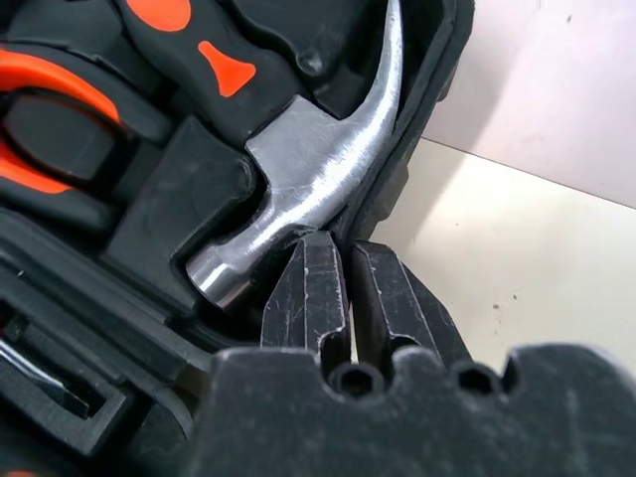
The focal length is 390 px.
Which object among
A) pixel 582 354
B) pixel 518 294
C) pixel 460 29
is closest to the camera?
pixel 582 354

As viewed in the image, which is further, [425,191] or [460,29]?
[425,191]

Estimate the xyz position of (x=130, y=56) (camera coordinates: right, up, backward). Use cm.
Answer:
(-6.3, 6.2, -13.3)

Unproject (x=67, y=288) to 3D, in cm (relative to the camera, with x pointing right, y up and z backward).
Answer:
(-7.2, -1.5, -11.4)

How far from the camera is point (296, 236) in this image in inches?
4.37

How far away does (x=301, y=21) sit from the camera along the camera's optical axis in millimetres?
122

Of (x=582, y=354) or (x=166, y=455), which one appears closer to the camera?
(x=582, y=354)

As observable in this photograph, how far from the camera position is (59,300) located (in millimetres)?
115

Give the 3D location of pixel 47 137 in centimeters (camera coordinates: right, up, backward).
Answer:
(-8.8, 3.3, -12.8)

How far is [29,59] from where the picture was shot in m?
0.13

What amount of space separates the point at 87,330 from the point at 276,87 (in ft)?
0.30

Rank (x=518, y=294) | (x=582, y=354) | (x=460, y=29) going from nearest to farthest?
(x=582, y=354)
(x=460, y=29)
(x=518, y=294)

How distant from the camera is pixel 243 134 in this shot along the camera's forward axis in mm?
119

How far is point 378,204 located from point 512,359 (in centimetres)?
6.0

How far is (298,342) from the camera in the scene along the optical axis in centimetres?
6.3

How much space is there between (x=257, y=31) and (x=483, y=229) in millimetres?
98

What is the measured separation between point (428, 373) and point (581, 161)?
0.392 ft

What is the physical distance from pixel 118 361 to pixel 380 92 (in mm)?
103

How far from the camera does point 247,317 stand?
11.1cm

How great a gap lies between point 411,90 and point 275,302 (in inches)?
2.78

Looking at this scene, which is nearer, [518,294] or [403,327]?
[403,327]

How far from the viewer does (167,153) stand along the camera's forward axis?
122mm

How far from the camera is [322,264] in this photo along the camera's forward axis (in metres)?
0.08
